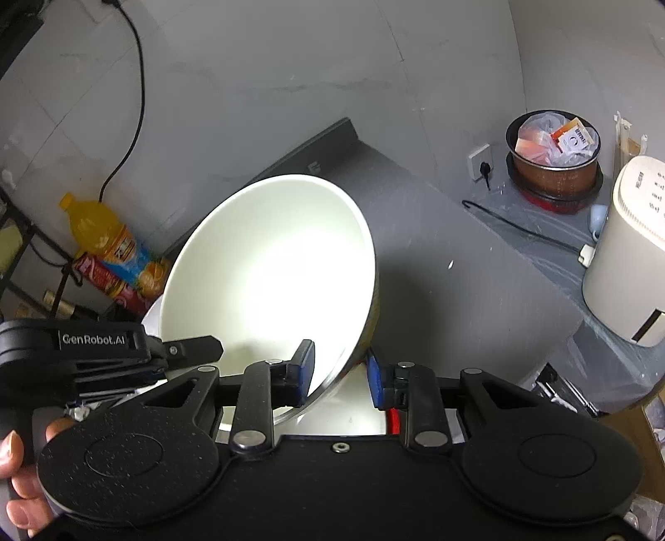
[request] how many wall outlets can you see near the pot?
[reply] there's one wall outlet by the pot.
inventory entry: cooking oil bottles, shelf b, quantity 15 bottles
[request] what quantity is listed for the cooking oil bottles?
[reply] the entry lists 15 bottles.
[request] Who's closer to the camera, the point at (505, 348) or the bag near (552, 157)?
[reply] The point at (505, 348).
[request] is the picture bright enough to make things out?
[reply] yes, it's lit well enough to see things clearly, with a bright shine on some surfaces.
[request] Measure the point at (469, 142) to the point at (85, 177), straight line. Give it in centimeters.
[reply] 86.6 cm.
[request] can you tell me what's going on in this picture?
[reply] a black hand-held gripper is holding a tilted white dish over a grey counter, with bottles on the left and a pot and a white appliance on the right.
